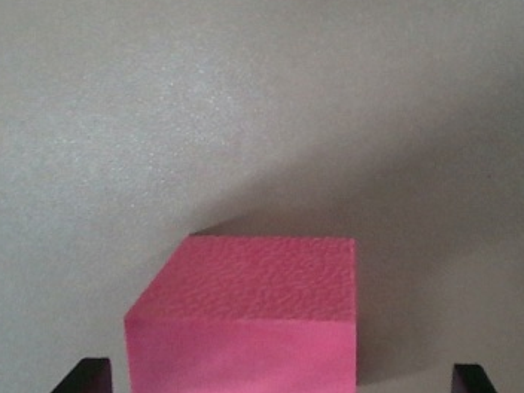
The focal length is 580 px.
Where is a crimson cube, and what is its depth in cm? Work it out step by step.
Location: (247, 392)
Opposite edges: (130, 376), (355, 376)
Span in pixels = 355 - 130 = 225 px
Real span ≈ 5.9 cm
Distance = focal length · real span / span in pixels = 580 · 5.9 / 225 = 15.2 cm
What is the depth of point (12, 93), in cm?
19.5
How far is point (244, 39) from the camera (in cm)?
18.8
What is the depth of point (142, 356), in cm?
14.9
